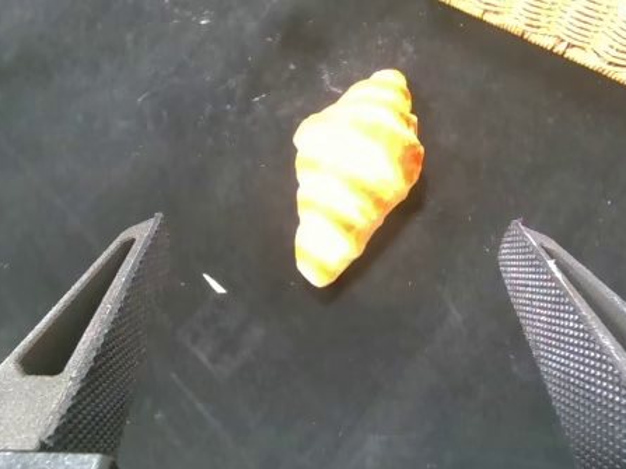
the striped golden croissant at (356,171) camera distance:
27 cm
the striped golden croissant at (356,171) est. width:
8 cm
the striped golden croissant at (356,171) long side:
12 cm
